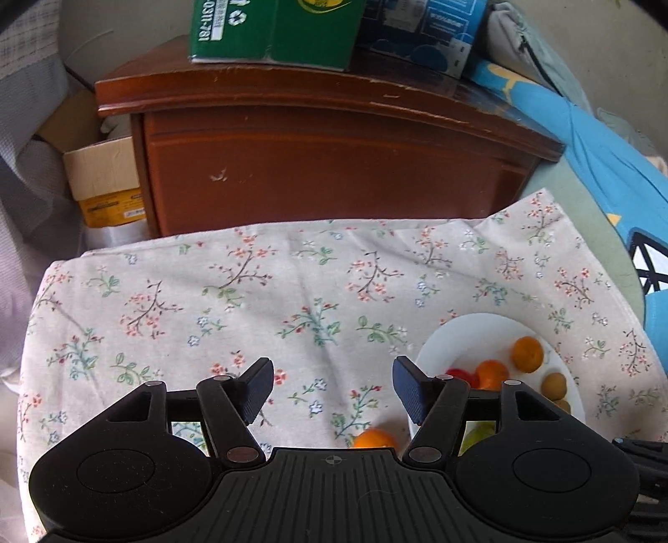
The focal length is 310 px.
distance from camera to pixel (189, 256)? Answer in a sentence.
It's 26.4 cm away.
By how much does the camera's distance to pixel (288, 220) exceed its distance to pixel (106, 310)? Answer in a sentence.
Pixel (288, 220) is 9.2 cm farther back.
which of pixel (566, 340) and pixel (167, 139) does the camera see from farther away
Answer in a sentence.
I'd go with pixel (566, 340).
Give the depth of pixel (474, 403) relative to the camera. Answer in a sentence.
I'd estimate 8.6 cm.
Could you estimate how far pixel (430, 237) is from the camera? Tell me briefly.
Around 35.9 cm.
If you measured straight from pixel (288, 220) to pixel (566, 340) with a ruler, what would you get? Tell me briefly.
Around 35.7 cm.
